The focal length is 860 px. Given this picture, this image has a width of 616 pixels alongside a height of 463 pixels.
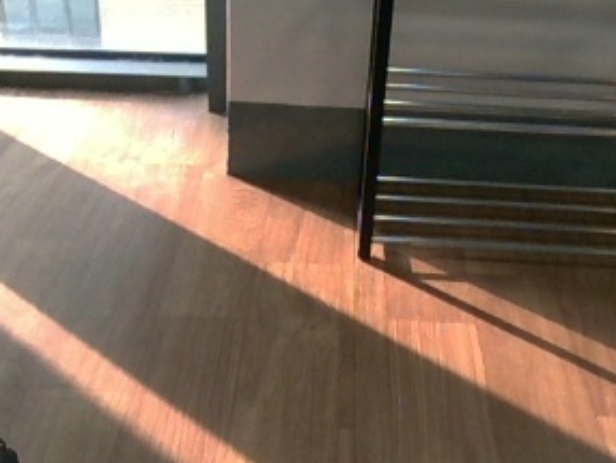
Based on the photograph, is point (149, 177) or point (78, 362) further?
point (149, 177)

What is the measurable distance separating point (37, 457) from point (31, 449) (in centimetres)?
1.5

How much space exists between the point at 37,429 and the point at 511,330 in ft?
1.703

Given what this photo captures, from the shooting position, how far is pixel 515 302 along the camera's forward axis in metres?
1.018

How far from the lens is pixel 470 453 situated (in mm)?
796

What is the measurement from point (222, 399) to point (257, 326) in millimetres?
127

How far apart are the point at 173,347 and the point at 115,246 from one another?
0.232 metres

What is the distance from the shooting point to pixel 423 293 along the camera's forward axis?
102.5 centimetres

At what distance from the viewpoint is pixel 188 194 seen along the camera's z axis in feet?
4.037

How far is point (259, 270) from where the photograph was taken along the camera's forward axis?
1.062 meters

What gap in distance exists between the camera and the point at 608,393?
87.7 cm

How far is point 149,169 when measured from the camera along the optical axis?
1.296m

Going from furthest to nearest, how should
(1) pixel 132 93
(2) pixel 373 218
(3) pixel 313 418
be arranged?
(1) pixel 132 93 → (2) pixel 373 218 → (3) pixel 313 418

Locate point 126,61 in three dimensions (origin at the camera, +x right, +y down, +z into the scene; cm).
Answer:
(-34.1, -31.6, 163.2)

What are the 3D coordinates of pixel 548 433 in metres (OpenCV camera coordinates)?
(0.232, 0.196, 0.822)

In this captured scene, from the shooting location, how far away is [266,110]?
1262mm

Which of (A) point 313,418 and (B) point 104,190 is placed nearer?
(A) point 313,418

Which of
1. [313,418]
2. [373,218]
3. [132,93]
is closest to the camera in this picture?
[313,418]

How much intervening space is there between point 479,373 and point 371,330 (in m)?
0.129

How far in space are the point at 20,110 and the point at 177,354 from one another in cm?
74.9

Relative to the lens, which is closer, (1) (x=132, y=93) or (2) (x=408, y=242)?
(2) (x=408, y=242)

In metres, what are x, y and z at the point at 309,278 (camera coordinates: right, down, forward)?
(0.001, 0.058, 1.046)

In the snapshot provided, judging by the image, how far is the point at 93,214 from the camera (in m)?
1.174
